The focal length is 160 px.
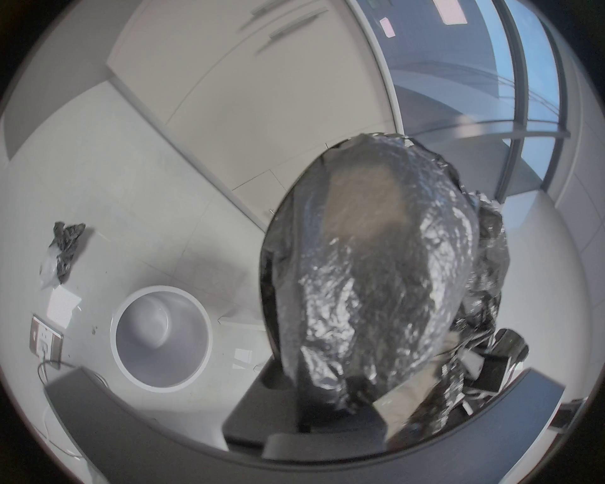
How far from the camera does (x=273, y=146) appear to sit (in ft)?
1.593

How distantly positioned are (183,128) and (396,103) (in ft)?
2.226

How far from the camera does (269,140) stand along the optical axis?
1.526 ft

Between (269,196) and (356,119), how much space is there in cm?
44.4

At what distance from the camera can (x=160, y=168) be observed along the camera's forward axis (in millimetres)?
467

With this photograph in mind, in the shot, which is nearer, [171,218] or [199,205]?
[171,218]

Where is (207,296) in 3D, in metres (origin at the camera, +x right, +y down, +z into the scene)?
(-0.382, 0.220, 0.579)

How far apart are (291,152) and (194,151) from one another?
14.62 inches

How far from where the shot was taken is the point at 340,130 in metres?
0.419

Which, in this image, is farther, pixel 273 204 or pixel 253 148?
pixel 273 204

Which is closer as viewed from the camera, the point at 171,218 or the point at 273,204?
the point at 171,218

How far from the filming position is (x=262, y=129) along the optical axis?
1.432 feet

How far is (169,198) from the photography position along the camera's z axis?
50.1 cm

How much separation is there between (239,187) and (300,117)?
37.7 cm

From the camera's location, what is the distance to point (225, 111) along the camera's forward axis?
1.249 ft

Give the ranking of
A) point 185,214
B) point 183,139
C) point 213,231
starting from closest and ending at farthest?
point 183,139, point 185,214, point 213,231

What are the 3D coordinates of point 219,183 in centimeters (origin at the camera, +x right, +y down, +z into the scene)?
(-38.0, -27.1, 67.3)

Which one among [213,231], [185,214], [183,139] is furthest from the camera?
[213,231]

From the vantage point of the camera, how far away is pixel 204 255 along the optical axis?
611 millimetres

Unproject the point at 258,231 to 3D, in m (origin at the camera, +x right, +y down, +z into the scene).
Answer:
(-0.260, -0.065, 0.941)

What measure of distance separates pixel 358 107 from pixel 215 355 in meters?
0.991

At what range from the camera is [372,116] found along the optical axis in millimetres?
367

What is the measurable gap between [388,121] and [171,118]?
0.699 metres
